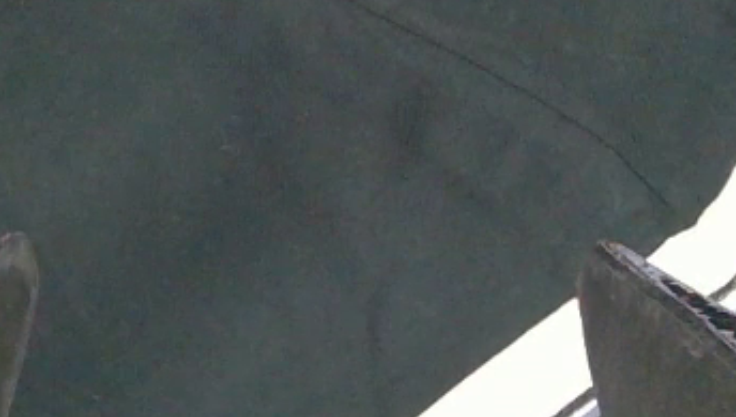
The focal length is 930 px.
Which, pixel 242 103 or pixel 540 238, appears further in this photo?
pixel 540 238

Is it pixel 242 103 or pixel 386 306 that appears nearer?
pixel 242 103

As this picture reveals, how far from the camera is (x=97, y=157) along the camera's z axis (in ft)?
0.80

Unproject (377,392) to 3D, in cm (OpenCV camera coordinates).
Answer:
(0.3, 5.8, 30.3)

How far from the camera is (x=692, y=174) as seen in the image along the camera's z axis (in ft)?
0.94

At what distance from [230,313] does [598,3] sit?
13.8 centimetres

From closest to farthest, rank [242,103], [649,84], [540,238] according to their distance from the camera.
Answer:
1. [242,103]
2. [649,84]
3. [540,238]

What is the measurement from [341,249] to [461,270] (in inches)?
1.53

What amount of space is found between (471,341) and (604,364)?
165 millimetres

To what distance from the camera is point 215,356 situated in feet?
0.93

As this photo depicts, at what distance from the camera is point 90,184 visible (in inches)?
9.69

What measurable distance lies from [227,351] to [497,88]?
4.42 inches

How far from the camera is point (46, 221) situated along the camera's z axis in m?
0.25

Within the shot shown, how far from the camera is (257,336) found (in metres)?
0.28

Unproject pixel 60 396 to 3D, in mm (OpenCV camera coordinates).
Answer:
(-91, 55, 277)

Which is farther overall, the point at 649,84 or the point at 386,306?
the point at 386,306

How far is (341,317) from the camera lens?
0.29m

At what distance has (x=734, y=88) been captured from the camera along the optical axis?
0.893ft

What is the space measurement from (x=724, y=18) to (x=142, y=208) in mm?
172

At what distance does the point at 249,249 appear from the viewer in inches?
10.51

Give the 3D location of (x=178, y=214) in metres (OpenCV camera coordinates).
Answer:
(-0.053, 0.001, 0.257)

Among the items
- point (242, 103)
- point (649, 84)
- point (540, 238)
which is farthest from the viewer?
point (540, 238)

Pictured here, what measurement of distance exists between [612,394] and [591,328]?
0.01 meters
